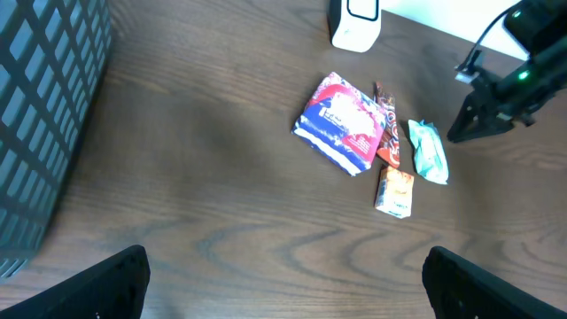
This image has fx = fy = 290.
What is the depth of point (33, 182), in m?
0.253
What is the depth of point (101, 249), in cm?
33.1
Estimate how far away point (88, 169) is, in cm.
35.2
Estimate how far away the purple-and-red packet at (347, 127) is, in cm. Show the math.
Physical size ≈ 13.7 cm
Endpoints: (310, 100), (376, 148)
Size in pixels = √((376 − 310)² + (148 − 100)²) = 82 px
Depth = focal length × physical size / size in pixels = 290 × 13.7 / 82 = 48.5 cm
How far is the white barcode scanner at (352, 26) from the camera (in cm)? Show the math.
Physical size ≈ 9.5 cm
Endpoints: (330, 26), (380, 26)
Size in pixels = 380 − 330 = 50 px
Depth = focal length × physical size / size in pixels = 290 × 9.5 / 50 = 55.1 cm
